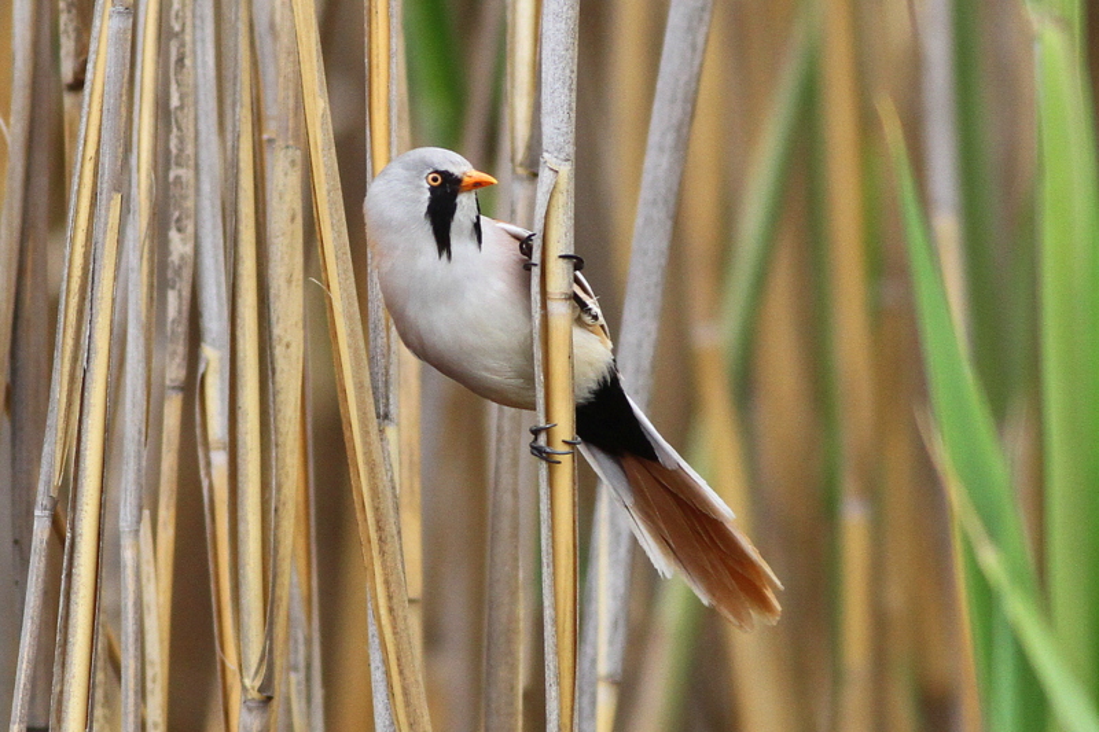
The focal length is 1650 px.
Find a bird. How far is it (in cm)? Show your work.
Location: (496, 361)
Endpoints: (377, 176), (772, 621)
Size in pixels = sqrt((772 - 377)^2 + (621 - 176)^2) = 595 px
Real size ≈ 14.8 cm
Depth = focal length * real size / size in pixels = 1650 * 14.8 / 595 = 41.0 cm
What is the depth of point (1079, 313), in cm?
37.6
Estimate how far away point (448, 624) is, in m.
0.604
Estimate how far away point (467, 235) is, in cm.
40.9
